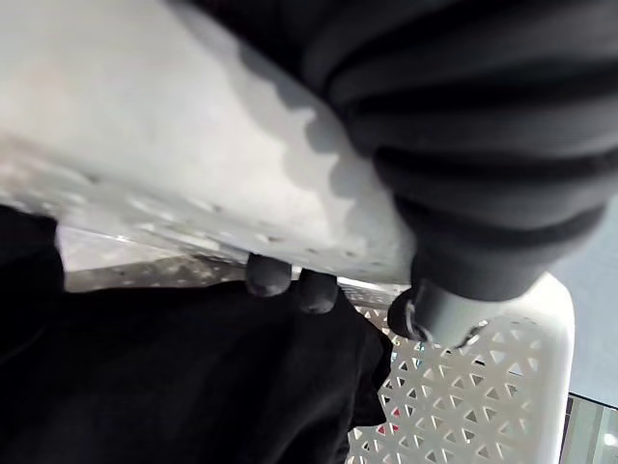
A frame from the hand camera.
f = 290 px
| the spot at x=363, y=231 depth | 0.068 m |
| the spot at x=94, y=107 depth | 0.043 m |
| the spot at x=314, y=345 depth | 0.139 m |
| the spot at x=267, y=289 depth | 0.101 m |
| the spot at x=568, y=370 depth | 0.148 m |
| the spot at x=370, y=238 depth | 0.070 m |
